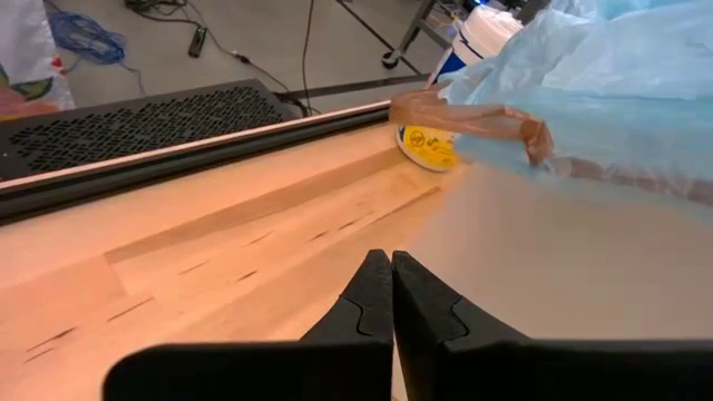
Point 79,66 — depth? 146.1cm
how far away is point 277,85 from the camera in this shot 193.5cm
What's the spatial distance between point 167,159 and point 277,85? 170.1cm
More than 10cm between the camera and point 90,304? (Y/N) Y
